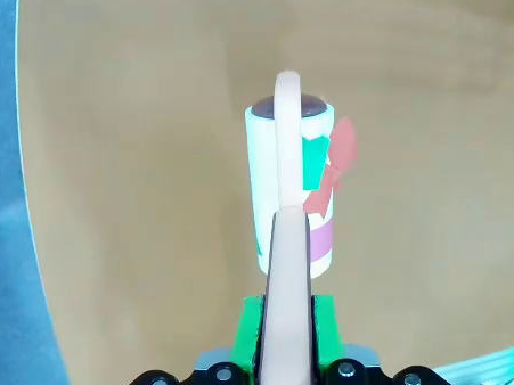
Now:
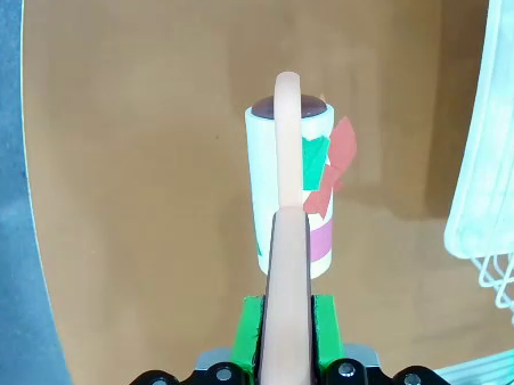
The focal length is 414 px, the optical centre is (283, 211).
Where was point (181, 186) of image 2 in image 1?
[178, 186]
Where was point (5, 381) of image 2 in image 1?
[5, 382]
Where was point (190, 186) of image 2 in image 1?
[187, 186]
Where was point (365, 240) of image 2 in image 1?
[363, 239]
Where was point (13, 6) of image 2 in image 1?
[10, 7]
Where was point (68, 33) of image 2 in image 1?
[64, 34]
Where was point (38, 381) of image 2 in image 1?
[38, 381]
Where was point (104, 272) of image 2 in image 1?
[101, 273]
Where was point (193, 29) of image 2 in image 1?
[188, 28]
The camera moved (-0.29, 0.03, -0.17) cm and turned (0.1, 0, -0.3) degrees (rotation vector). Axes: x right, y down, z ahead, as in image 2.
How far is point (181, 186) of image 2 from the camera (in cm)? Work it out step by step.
Match in image 1: (178, 186)
Lens distortion: small
Without the rotation = (178, 186) rotated by (-0.1, 0, 0.3) degrees = (178, 186)
Shift in x = 178 − 181 = -3 px, too small to triangulate
Depth by eye ≈ 39.4 cm
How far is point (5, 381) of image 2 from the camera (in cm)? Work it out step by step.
Match in image 1: (5, 382)
Lens distortion: too large to triangulate
Depth by eye ≈ 133.7 cm
